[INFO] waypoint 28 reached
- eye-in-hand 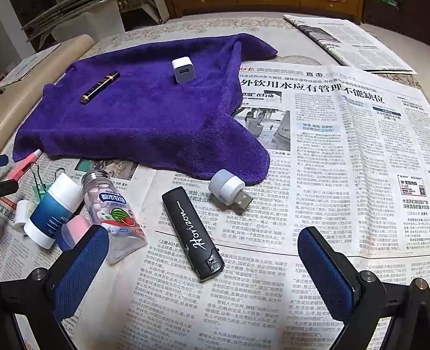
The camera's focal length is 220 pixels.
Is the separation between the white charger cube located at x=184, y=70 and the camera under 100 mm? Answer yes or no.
no
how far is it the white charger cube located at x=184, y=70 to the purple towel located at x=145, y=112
77 mm
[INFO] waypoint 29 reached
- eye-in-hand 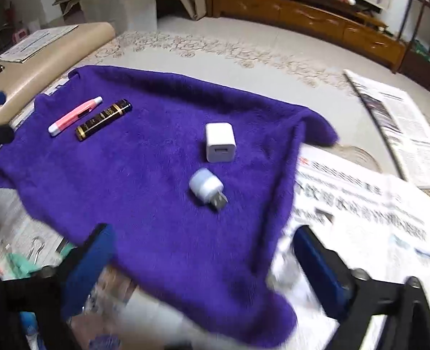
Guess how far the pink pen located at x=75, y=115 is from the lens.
249 mm
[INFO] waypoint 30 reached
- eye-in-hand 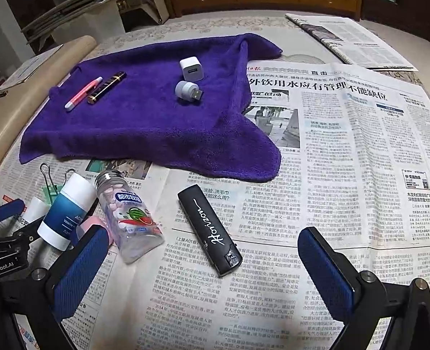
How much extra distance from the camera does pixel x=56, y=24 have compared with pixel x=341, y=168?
776 mm
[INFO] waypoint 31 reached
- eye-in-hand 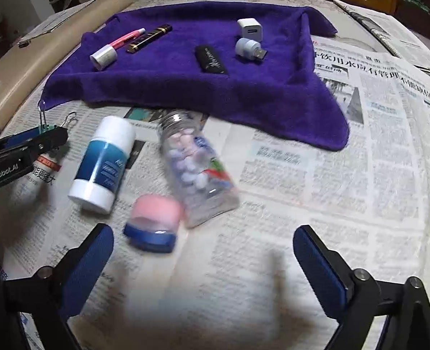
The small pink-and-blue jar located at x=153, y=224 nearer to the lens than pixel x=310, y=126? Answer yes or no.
yes
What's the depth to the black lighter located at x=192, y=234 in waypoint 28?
162 mm
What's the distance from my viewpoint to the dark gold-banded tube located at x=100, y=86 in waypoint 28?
309 mm
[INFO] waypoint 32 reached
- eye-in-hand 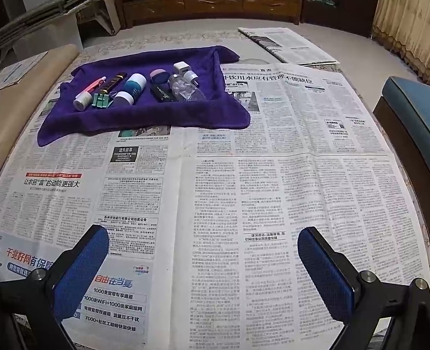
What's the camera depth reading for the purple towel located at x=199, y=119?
337 mm
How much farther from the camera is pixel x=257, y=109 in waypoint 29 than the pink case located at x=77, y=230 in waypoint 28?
72 mm
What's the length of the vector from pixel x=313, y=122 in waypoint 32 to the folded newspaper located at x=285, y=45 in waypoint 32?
328 mm
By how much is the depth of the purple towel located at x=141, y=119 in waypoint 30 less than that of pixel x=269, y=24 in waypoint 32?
1465 mm
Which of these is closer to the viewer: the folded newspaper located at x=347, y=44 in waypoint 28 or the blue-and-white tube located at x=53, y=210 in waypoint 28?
the blue-and-white tube
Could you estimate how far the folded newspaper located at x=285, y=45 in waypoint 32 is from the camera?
536 mm
